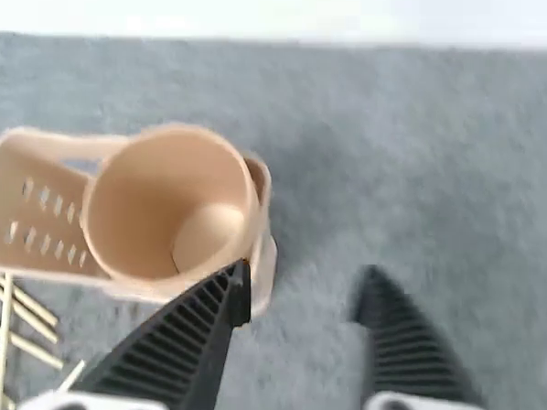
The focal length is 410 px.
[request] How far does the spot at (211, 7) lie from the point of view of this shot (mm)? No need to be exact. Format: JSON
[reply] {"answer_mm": 387}
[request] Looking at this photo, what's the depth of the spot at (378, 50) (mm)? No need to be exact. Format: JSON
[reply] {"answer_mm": 404}
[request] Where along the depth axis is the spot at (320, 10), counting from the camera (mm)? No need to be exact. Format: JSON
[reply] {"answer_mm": 377}
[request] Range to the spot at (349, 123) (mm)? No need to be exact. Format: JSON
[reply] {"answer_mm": 383}
